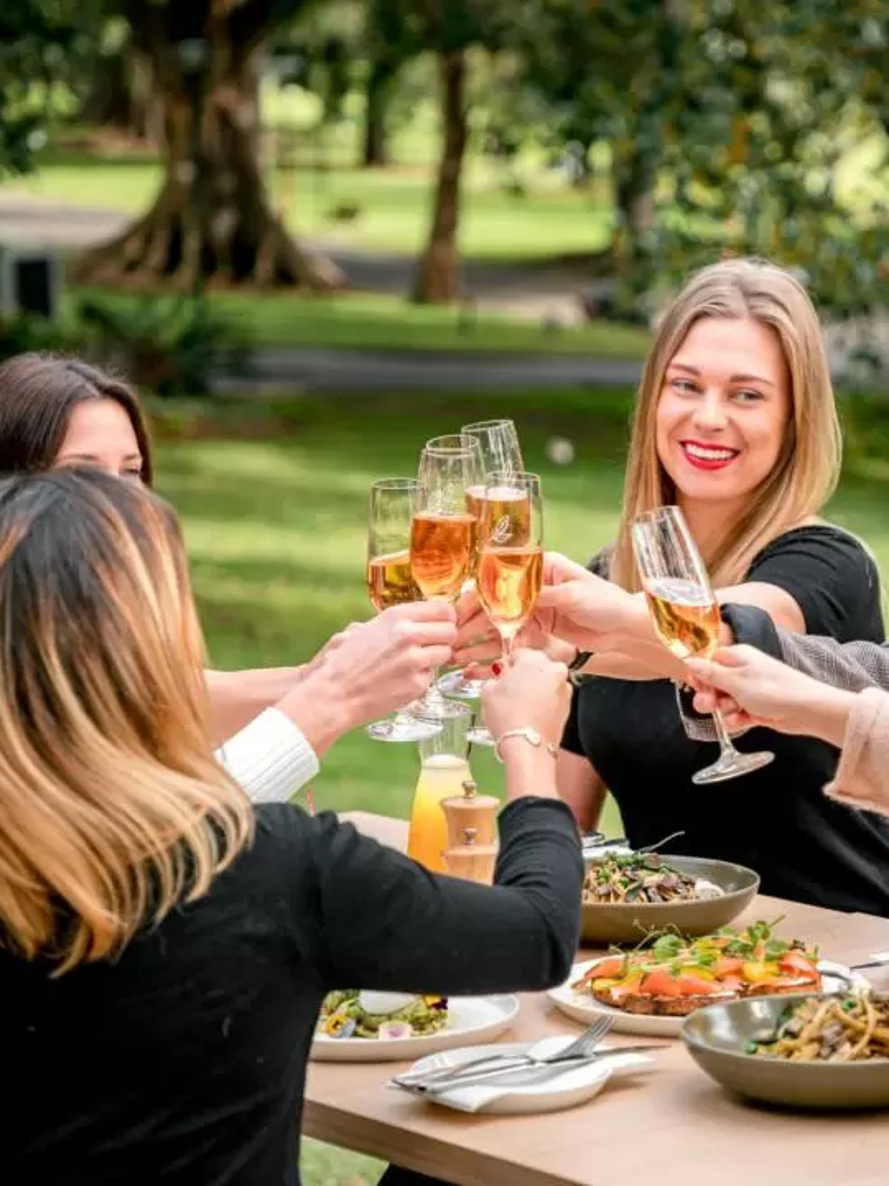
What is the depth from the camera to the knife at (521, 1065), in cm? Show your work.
Opposite edges: (392, 1081), (653, 1048)
True size parallel to the image plane ≈ 32.9 cm
Size in pixels = √((653 − 392)² + (1081 − 1048)²) = 263 px
Focal length ≈ 2440 px
Depth = focal length × true size / size in pixels = 2440 × 32.9 / 263 = 305.2 cm
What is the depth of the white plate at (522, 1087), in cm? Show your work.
Opposite edges: (392, 1083), (659, 1050)
True size parallel to the image plane ≈ 33.0 cm
Size in pixels = √((659 − 392)² + (1083 − 1050)²) = 269 px
Depth = focal length × true size / size in pixels = 2440 × 33.0 / 269 = 299.3 cm
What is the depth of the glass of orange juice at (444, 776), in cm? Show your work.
Opposite edges: (451, 700), (431, 870)
True size parallel to the image plane ≈ 26.9 cm
Size in pixels = √((451 − 431)² + (870 − 700)²) = 171 px
Depth = focal length × true size / size in pixels = 2440 × 26.9 / 171 = 383.8 cm
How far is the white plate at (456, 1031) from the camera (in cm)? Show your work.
Opposite edges: (310, 1057), (519, 1007)
True size parallel to the image plane ≈ 28.9 cm
Size in pixels = √((519 − 310)² + (1057 − 1007)²) = 215 px
Depth = focal length × true size / size in pixels = 2440 × 28.9 / 215 = 328.0 cm
